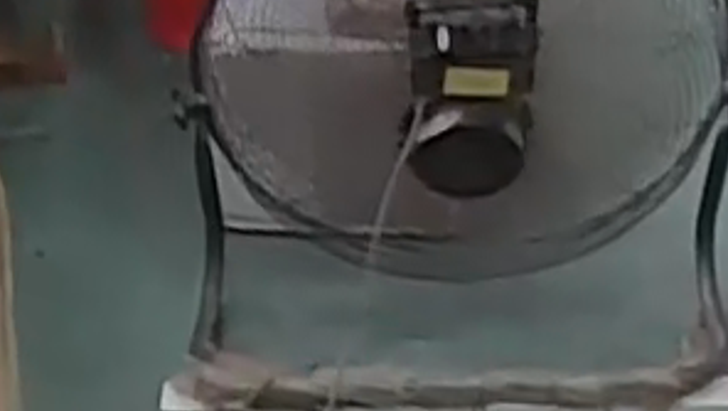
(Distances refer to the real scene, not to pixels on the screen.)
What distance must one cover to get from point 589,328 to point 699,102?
35.9 cm

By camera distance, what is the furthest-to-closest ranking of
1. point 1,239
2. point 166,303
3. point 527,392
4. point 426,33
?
1. point 166,303
2. point 527,392
3. point 426,33
4. point 1,239

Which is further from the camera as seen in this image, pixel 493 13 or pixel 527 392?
pixel 527 392

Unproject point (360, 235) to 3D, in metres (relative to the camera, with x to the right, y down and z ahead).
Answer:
(-0.005, 0.035, 1.780)

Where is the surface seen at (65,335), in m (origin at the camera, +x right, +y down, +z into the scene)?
(-0.340, 0.148, 1.687)

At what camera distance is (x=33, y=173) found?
178.7 cm

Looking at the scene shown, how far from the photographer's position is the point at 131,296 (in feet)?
5.775

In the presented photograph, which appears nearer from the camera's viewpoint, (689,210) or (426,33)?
(426,33)

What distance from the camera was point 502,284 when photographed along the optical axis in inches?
69.19

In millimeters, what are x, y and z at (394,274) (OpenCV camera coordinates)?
(36, 81, 1768)

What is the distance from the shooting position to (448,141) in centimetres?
151.5

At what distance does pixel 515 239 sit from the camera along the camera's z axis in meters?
1.701

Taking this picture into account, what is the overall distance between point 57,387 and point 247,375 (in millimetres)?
211

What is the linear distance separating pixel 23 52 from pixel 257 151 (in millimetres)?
529

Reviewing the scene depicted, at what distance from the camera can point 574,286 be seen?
1783mm

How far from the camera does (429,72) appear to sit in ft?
4.626

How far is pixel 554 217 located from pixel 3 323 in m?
1.187

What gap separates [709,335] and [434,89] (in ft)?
1.747

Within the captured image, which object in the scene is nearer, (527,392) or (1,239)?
(1,239)

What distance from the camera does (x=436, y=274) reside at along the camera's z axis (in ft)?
5.779

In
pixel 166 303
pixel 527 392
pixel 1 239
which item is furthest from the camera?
pixel 166 303

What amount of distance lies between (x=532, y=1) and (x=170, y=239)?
654 millimetres

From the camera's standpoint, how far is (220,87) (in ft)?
5.261
